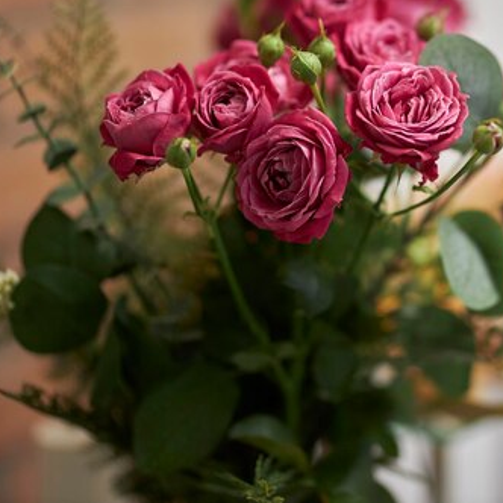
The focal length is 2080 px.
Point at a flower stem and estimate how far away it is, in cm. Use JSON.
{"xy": [43, 132], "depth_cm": 95.6}
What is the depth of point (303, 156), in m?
0.853
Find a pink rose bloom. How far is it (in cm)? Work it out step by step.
Position in the image: (294, 176)
Opposite edges: (278, 238), (314, 109)
Size in pixels = sqrt((314 - 278)^2 + (238 - 109)^2) = 134 px
True size ≈ 5.5 cm
Distance = focal length * true size / size in pixels = 2080 * 5.5 / 134 = 85.4 cm
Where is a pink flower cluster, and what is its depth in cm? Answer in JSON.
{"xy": [373, 111], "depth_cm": 85.7}
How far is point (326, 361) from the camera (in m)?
0.980
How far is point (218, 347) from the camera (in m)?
0.985
